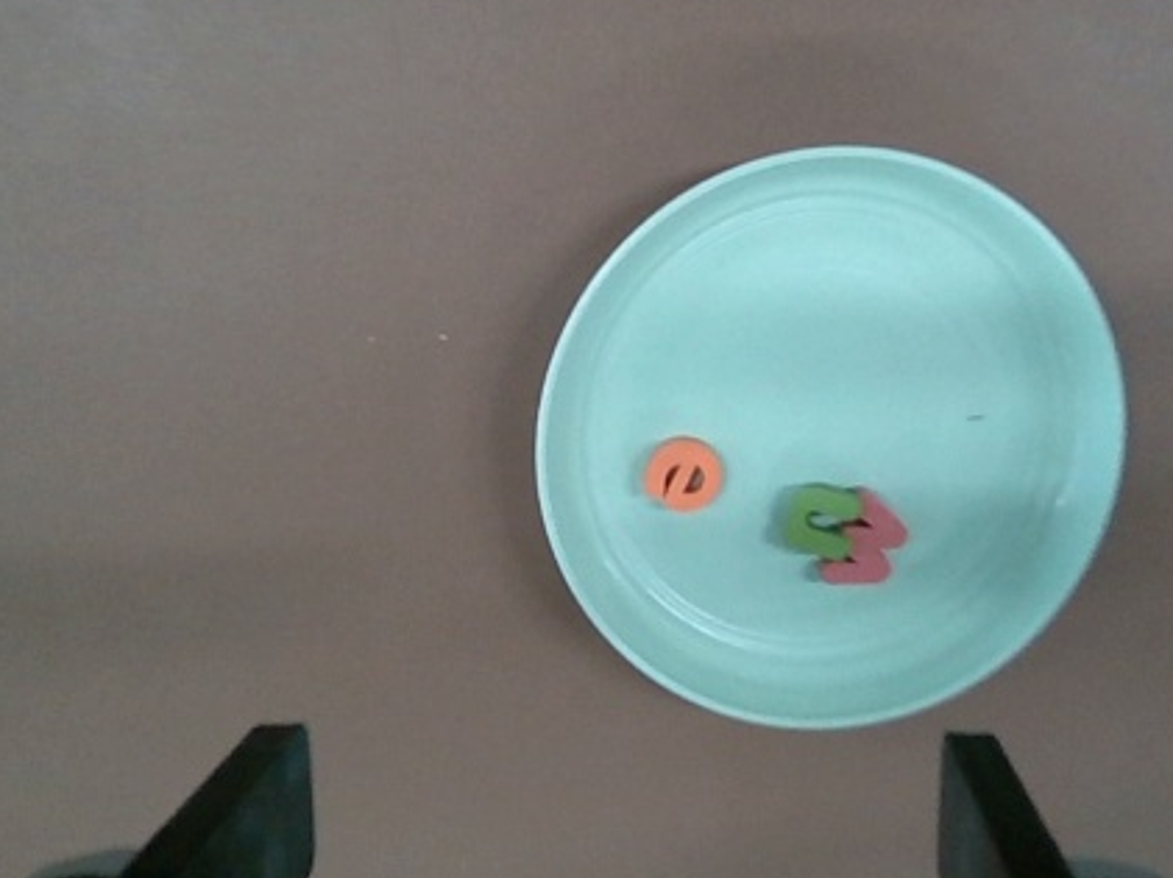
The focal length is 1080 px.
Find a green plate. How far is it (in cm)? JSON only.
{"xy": [870, 294], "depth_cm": 36.8}
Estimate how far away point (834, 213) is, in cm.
35.6
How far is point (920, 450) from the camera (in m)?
0.382
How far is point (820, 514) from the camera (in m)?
0.379
